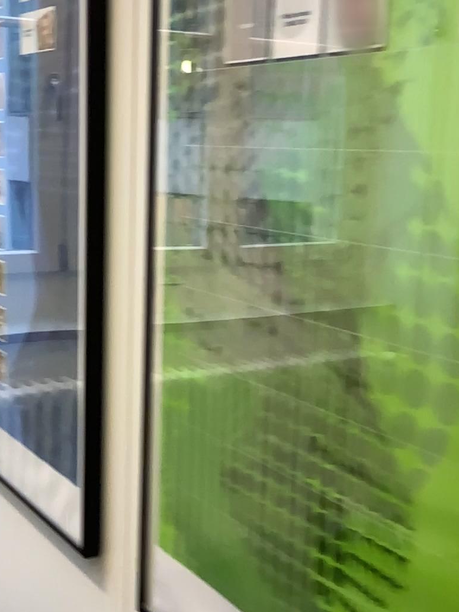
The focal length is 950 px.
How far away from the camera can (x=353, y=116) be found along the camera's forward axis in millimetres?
868

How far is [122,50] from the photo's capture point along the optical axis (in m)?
1.25

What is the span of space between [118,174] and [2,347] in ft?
1.67

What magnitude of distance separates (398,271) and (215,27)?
0.39 m

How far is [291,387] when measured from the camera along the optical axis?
97 centimetres

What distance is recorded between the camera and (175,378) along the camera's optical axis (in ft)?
3.81

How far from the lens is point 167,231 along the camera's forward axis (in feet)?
3.74

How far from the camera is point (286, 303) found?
0.97 m

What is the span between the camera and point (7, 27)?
61.6 inches

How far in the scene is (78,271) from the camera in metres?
1.40

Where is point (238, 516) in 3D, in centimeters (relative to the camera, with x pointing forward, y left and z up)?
(107, -1, -24)

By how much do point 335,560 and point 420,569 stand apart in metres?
0.11

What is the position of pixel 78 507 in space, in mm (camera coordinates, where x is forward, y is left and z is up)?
(1483, 238, -317)

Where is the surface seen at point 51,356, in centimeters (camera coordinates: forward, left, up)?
(149, 28, -8)

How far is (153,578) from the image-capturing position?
1.30 metres
